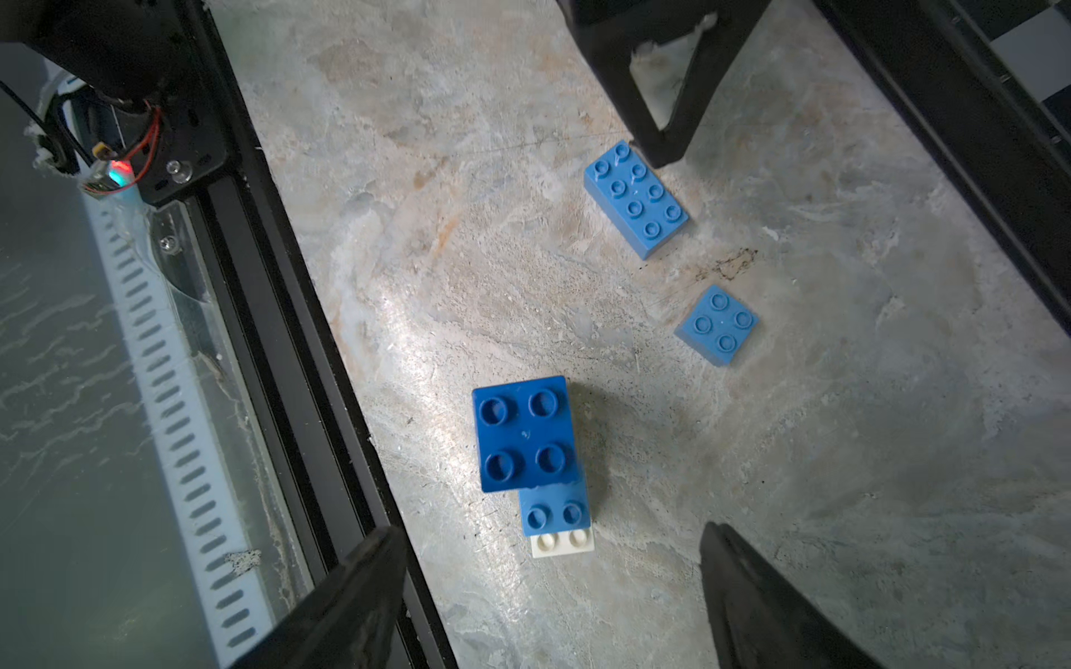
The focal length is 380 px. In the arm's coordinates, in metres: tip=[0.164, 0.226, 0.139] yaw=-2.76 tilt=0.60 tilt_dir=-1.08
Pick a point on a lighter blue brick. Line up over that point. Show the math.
Lighter blue brick: at (553, 513)
Going straight down, the gripper lands at: (563, 452)
Error right in the picture ≈ -0.004 m
Error up in the picture ≈ -0.017 m
Picture right, in the arm's axes = (cos(yaw), sin(yaw)) = (cos(-2.76), sin(-2.76)) = (-0.928, -0.372)
Picture up, in the arm's axes = (-sin(yaw), cos(yaw)) = (0.372, -0.928)
Move = error right * picture right + error up * picture up = -0.004 * (-0.928, -0.372) + (-0.017) * (0.372, -0.928) = (-0.003, 0.017) m
Target = tip + move = (0.164, 0.226) + (-0.003, 0.017) = (0.161, 0.243) m
Distance to move = sqrt((-0.003)^2 + 0.017^2) = 0.017 m
Already lined up (within 0.02 m)? 0.017 < 0.02, so yes
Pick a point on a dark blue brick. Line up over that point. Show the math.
Dark blue brick: at (525, 435)
Going straight down, the gripper lands at: (563, 452)
Error right in the picture ≈ -0.009 m
Error up in the picture ≈ 0.022 m
Picture right, in the arm's axes = (cos(yaw), sin(yaw)) = (cos(-2.76), sin(-2.76)) = (-0.928, -0.372)
Picture up, in the arm's axes = (-sin(yaw), cos(yaw)) = (0.372, -0.928)
Move = error right * picture right + error up * picture up = -0.009 * (-0.928, -0.372) + 0.022 * (0.372, -0.928) = (0.017, -0.017) m
Target = tip + move = (0.164, 0.226) + (0.017, -0.017) = (0.181, 0.209) m
Distance to move = sqrt(0.017^2 + (-0.017)^2) = 0.024 m
Already lined up (within 0.02 m)? 0.024 >= 0.02, so no
